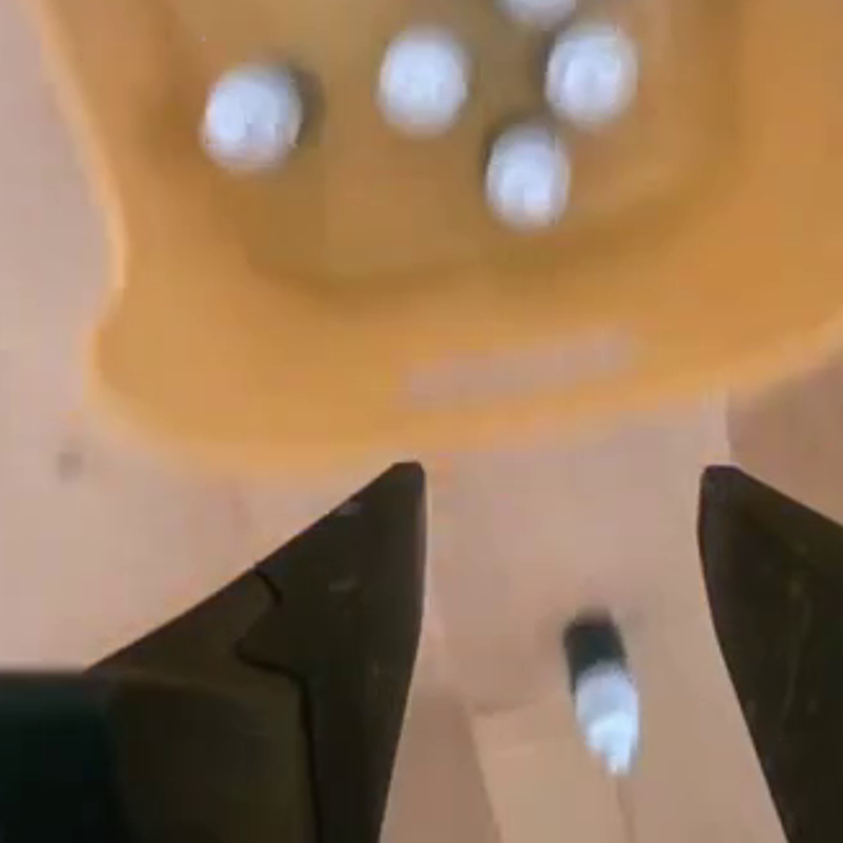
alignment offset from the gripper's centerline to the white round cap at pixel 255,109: Left 6 cm, then up 5 cm.
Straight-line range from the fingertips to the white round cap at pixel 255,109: 10 cm.
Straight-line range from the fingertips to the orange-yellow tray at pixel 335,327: 9 cm.
